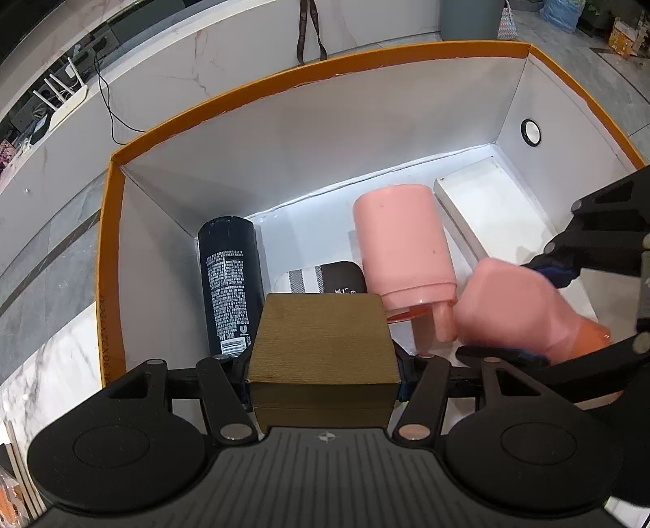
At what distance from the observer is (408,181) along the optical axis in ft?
0.746

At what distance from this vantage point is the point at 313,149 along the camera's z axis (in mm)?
188

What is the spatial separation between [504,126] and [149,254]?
0.286m

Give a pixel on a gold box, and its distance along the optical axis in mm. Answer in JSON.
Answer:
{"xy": [323, 337], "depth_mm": 117}

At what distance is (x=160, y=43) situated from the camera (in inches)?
26.41

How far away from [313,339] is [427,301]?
65mm

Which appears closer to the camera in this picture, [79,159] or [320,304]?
[320,304]

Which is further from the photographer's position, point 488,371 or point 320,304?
point 320,304

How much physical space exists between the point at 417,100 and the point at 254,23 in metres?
0.928

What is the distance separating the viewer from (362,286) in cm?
18.0

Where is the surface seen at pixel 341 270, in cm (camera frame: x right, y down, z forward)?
(1.0, -0.1, 18.7)

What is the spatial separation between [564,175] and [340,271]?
0.184 metres

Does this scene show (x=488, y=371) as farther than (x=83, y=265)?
No

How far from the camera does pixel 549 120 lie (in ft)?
0.507

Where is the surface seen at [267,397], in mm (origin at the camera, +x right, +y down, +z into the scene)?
(-21, 46, 103)

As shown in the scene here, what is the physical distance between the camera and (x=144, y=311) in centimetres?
13.2

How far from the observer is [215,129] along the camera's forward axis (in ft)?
0.484

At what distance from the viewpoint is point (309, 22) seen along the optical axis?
2.551 feet
